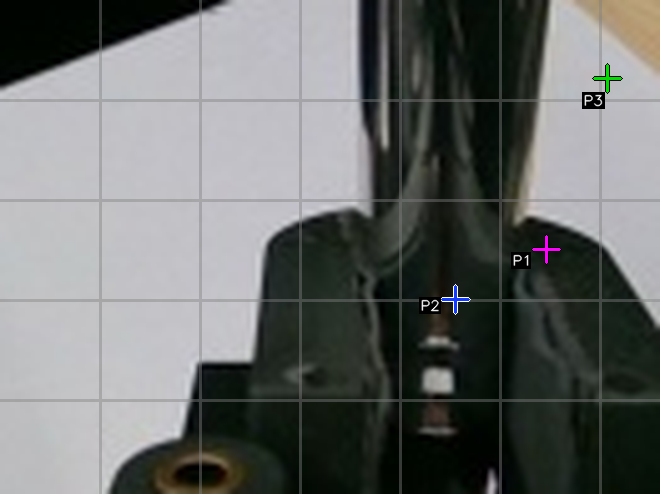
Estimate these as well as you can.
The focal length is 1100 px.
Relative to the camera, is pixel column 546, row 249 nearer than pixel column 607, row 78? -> Yep
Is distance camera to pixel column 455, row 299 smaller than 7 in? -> Yep
